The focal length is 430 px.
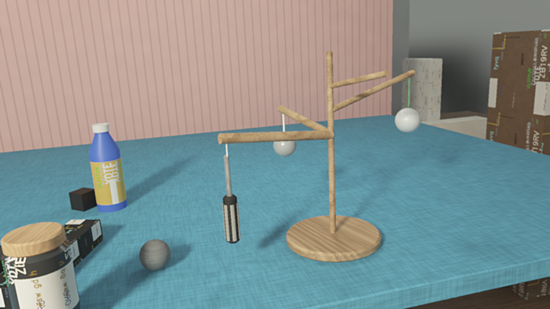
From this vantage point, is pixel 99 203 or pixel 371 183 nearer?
pixel 99 203

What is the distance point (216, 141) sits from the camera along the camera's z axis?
1.44 m

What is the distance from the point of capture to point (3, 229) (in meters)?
0.78

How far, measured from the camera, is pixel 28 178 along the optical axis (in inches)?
43.72

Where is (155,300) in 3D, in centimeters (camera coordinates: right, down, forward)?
(-14.6, 17.8, 53.0)

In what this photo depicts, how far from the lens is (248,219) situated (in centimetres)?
76.5

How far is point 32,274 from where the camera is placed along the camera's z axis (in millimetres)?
427

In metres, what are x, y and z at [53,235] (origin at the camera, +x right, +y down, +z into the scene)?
(-0.224, 0.082, 0.440)

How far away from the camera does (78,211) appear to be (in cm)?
84.8

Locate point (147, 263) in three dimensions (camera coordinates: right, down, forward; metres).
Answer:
(-0.171, 0.146, 0.583)

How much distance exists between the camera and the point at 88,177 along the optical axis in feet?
3.57

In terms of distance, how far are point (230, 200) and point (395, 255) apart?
24.7cm

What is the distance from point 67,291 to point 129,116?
3.758 feet

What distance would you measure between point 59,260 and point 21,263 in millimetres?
33

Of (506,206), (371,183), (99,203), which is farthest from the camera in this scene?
(371,183)

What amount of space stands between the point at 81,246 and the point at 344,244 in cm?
38.6

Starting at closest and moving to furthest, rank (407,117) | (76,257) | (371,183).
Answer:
(76,257) → (407,117) → (371,183)

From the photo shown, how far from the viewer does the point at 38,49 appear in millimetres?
1406

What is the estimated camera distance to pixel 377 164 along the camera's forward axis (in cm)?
107.3

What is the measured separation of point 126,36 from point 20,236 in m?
1.16

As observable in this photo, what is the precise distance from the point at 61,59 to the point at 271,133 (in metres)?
1.15

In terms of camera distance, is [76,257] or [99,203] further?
[99,203]

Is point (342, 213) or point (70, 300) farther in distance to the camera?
point (342, 213)
